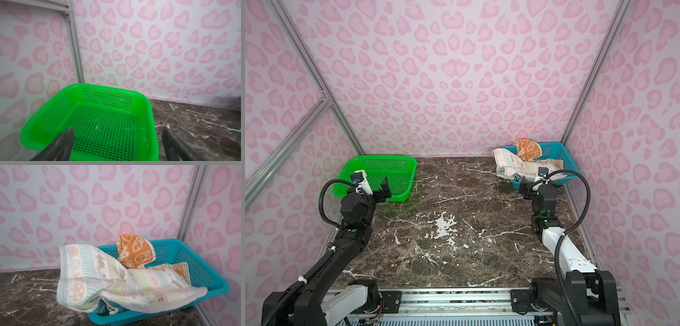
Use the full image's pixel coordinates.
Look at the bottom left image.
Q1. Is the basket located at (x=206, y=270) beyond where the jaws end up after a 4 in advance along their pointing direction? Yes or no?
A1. yes

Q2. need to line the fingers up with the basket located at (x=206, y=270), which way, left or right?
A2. right

